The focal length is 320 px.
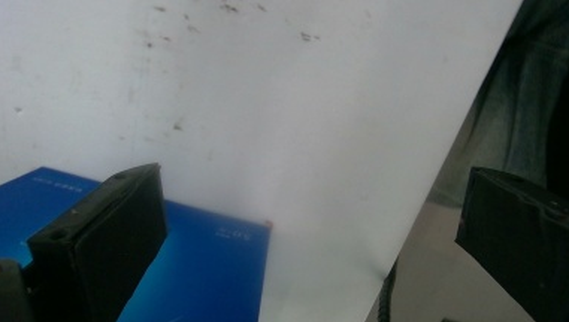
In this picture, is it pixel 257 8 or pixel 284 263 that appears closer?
pixel 257 8

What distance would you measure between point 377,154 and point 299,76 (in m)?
0.10

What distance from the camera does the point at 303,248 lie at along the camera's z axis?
35.0 cm

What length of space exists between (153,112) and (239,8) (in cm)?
12.4

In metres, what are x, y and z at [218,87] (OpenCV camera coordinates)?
(-0.060, -0.067, 0.295)

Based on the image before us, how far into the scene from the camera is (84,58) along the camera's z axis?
0.29m

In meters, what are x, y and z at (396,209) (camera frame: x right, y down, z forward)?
(0.114, 0.050, 0.332)

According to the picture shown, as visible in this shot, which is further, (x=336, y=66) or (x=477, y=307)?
(x=477, y=307)

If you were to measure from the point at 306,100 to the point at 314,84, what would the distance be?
1.6cm

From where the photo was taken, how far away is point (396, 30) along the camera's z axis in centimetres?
27.6

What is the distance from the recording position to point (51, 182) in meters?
0.30

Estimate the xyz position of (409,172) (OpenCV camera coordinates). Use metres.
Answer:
(0.123, 0.011, 0.319)

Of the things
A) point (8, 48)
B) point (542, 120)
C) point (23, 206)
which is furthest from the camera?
point (542, 120)

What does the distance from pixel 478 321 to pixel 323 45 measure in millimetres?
1327

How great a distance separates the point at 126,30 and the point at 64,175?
16.0 cm

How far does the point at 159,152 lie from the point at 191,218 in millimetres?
73

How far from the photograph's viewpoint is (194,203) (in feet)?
1.10

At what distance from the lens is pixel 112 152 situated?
0.32 metres

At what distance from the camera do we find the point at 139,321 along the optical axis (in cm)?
20.3

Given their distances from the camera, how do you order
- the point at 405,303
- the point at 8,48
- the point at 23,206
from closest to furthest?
the point at 23,206, the point at 8,48, the point at 405,303

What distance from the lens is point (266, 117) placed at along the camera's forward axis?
0.996ft

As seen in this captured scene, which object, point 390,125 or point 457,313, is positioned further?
point 457,313

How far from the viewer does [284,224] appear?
34.1 cm
